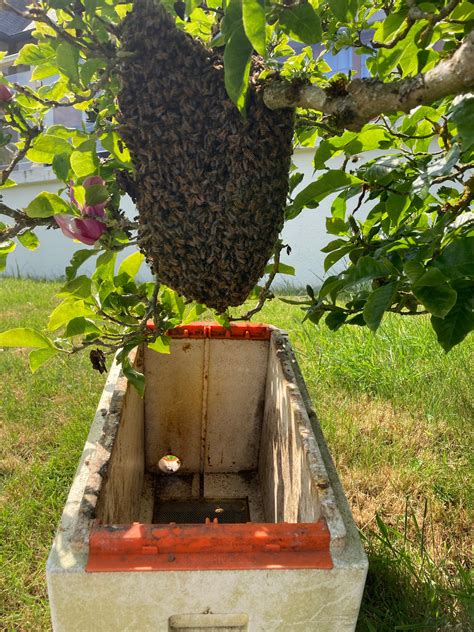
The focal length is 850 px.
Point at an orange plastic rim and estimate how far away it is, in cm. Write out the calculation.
Position in the image: (208, 547)
Opposite edges: (90, 549), (328, 545)
Span in pixels = √((328 − 90)² + (549 − 545)²) = 238 px
Real span ≈ 24.9 cm
Depth = focal length × real span / span in pixels = 850 × 24.9 / 238 = 88.9 cm
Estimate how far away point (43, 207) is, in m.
0.93
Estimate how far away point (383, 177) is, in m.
0.96
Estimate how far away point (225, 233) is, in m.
0.90
